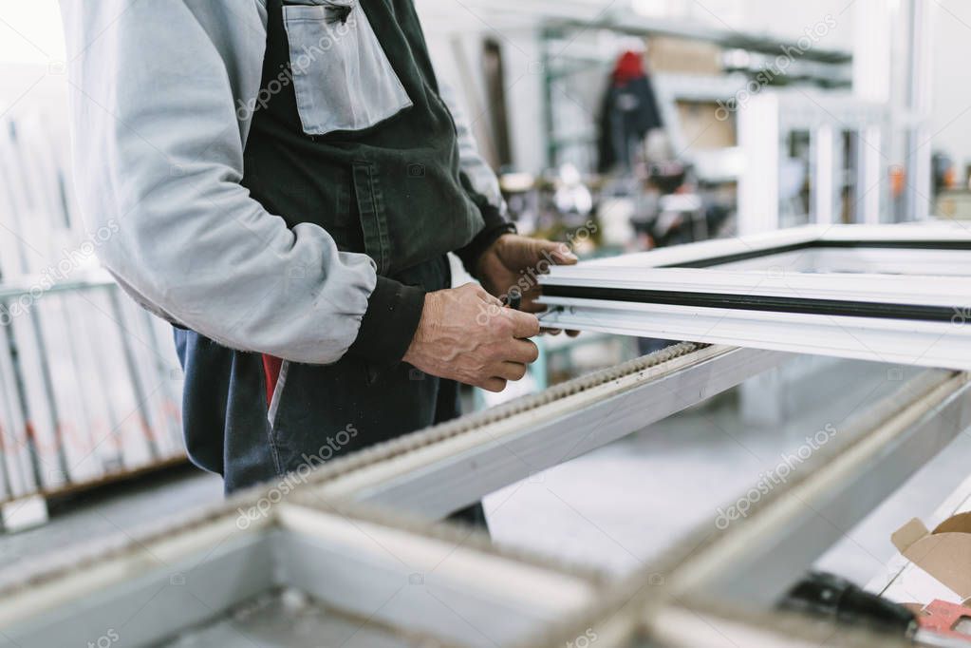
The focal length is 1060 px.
(1) How long is the black shirt cuff seen at 388,322 at its longest point in cm?
Solution: Roughly 9.0 cm
(2) Between the black tool and the black shirt cuff seen at 388,322, which is nearer the lens?
Solution: The black tool
